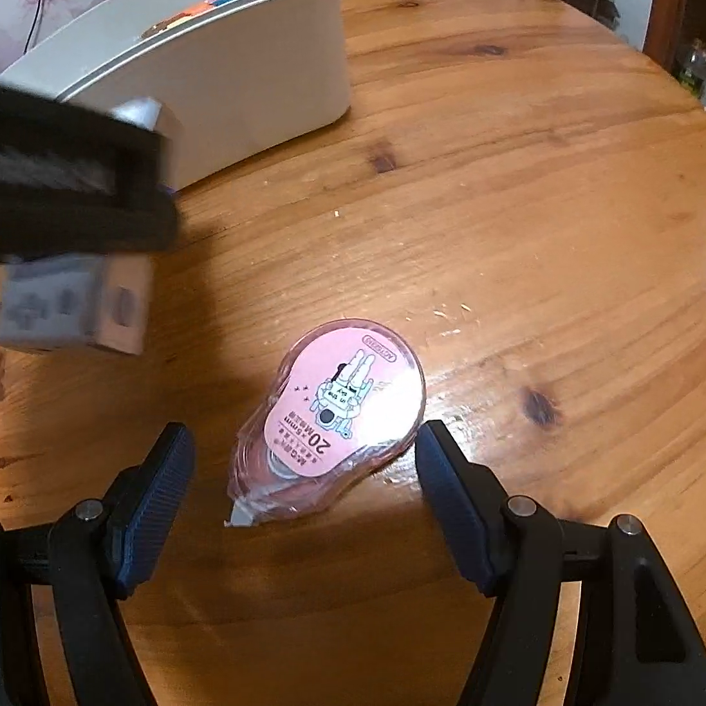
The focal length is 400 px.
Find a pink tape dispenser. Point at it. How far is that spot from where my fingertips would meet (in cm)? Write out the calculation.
Where the fingertips would meet: pixel (309, 433), depth ≈ 12.9 cm
Pink tape dispenser: pixel (341, 410), depth ≈ 11.5 cm
Forward = object depth - fingertip depth = 11.5 - 12.9 = -1.4 cm
Right of the fingertips ≈ 0.9 cm
Down from the fingertips ≈ -1.1 cm
Total distance = sqrt(forward^2 + right^2 + down^2) = sqrt((-1.4)^2 + 0.9^2 + (-1.1)^2) = 2.0 cm
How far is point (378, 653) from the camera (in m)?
0.094
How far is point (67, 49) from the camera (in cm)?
25.1
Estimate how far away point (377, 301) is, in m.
0.147
